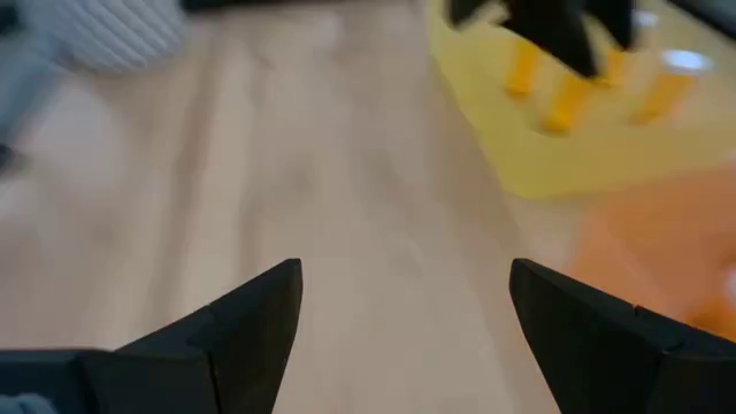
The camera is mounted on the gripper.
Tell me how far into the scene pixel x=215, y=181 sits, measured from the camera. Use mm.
300
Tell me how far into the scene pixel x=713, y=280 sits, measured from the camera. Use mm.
231
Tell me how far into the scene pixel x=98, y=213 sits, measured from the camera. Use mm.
283
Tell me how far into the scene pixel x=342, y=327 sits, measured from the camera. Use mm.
222
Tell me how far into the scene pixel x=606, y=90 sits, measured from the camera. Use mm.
354
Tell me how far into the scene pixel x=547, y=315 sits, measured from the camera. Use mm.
87
